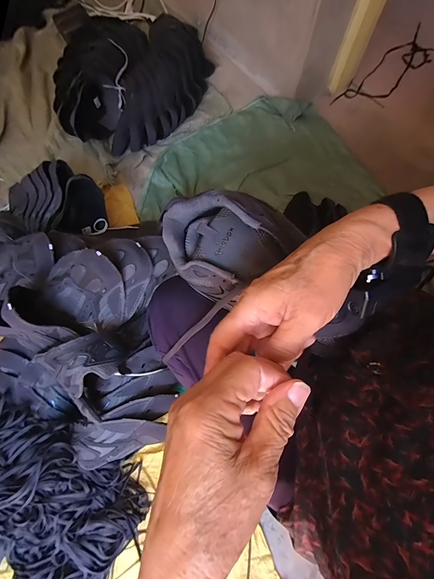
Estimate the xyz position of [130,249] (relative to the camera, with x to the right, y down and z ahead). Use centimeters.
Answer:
(-16.5, -7.5, 54.8)

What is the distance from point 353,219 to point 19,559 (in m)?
0.918

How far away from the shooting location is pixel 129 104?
0.907 meters

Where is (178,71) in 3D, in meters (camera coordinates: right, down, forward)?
(-0.127, -0.721, 0.965)

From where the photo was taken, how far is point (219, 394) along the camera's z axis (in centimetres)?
16.3

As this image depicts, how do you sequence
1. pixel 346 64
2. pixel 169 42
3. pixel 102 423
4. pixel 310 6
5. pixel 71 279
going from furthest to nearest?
pixel 346 64 → pixel 169 42 → pixel 310 6 → pixel 102 423 → pixel 71 279

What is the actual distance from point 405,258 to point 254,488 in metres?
0.192

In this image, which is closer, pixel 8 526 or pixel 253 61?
pixel 8 526

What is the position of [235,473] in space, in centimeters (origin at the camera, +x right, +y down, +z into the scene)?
(1.0, 9.7, 14.7)

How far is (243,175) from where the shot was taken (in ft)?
3.174

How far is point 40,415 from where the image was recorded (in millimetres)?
628

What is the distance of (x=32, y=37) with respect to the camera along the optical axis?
1.190m

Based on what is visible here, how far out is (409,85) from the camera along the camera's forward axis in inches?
44.73

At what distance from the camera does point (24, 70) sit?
1.143 metres

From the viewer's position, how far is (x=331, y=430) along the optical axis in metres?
0.260

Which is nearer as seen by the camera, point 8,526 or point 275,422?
point 275,422

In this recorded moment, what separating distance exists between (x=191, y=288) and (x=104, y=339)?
0.261 m

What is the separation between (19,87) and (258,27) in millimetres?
887

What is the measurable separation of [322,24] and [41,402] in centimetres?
131.8

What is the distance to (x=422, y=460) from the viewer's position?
0.610 ft

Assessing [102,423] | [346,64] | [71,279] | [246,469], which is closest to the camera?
[246,469]

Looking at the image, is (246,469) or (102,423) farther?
(102,423)

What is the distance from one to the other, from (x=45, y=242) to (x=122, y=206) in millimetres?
407
